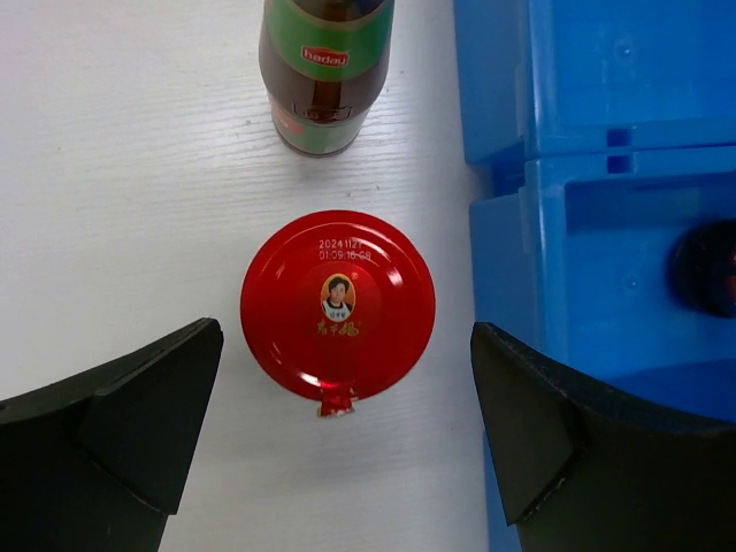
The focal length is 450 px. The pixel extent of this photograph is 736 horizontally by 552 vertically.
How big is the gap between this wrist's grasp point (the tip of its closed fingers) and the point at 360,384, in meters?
0.020

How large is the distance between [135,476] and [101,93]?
241 millimetres

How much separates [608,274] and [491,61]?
0.556 ft

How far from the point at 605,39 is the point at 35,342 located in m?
0.402

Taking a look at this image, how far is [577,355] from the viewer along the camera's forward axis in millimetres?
306

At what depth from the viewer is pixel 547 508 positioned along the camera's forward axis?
89 mm

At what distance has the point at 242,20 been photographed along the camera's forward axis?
0.858ft

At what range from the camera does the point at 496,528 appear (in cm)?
30.1

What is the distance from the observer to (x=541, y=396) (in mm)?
92

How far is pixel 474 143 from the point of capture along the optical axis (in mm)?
265

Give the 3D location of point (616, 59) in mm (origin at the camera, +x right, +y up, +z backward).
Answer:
(167, 144, -290)

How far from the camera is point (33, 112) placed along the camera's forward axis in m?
0.254

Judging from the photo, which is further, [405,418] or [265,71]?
[405,418]

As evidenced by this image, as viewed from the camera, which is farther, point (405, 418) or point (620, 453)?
point (405, 418)

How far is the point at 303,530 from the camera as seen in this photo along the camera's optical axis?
298mm

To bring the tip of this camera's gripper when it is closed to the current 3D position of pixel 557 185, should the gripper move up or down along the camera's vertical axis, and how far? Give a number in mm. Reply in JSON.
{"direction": "up", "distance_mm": 55}

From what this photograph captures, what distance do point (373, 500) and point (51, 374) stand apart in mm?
218

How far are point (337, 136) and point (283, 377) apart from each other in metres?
0.123

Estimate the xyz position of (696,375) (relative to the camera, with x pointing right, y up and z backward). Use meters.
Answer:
(0.233, -0.066, -0.308)

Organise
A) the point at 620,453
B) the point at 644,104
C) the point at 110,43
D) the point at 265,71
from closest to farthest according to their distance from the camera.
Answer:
the point at 620,453
the point at 265,71
the point at 110,43
the point at 644,104

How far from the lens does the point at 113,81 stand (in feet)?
0.842

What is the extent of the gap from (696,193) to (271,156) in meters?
0.284

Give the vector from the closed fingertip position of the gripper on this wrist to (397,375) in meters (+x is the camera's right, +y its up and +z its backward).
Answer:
(0.018, -0.016, -0.006)

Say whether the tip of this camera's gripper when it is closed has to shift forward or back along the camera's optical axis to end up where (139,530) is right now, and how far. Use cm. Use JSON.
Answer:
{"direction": "back", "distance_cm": 5.1}

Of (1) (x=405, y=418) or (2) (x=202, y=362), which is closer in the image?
(2) (x=202, y=362)

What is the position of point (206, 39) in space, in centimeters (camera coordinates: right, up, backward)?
(-8.9, 14.0, -26.1)

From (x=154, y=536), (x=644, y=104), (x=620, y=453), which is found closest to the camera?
(x=620, y=453)
